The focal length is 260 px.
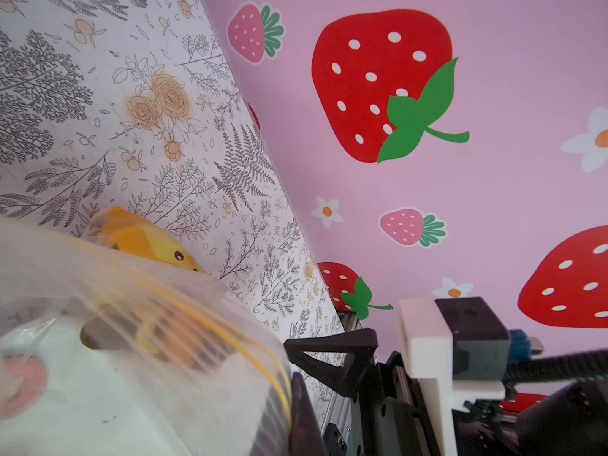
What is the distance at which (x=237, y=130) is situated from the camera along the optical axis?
0.340 m

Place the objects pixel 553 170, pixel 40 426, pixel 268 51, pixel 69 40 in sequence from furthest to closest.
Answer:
pixel 268 51
pixel 553 170
pixel 69 40
pixel 40 426

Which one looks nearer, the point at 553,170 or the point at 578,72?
the point at 578,72

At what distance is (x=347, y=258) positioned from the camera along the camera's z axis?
20.08 inches

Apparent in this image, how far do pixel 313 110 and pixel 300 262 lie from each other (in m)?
0.222

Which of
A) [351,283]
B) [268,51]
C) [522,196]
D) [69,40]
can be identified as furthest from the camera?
[351,283]

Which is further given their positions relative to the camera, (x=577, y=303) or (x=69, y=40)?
(x=577, y=303)

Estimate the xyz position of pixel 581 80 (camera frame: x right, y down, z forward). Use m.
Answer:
(0.285, -0.143, 0.286)

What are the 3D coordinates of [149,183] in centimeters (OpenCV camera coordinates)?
(-14.1, -3.7, 22.6)

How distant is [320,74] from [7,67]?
0.319 meters

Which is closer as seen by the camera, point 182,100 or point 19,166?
point 19,166

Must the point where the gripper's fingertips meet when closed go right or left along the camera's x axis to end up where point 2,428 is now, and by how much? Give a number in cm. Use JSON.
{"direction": "left", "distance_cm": 15.9}

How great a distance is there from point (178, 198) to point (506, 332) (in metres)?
0.261

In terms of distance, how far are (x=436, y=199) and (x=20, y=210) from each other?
17.63 inches

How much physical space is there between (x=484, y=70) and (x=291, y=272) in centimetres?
33.3

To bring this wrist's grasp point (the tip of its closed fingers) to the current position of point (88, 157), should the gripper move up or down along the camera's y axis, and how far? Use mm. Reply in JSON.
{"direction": "up", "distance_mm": 105}

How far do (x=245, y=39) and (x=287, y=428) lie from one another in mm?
456

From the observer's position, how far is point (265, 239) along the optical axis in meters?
0.351

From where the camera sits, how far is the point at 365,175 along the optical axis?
0.415 meters

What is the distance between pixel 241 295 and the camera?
0.295 meters

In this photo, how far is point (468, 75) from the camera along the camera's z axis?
1.031ft

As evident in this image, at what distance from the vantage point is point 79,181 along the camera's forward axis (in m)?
0.181

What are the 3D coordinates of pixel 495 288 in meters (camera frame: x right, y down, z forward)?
(0.307, 0.093, 0.425)

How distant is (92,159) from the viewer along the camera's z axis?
7.51 inches

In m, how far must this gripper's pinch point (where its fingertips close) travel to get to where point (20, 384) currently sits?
0.163

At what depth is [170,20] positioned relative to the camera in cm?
27.6

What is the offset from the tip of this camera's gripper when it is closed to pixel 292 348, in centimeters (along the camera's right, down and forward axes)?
(-0.6, 4.3, 12.2)
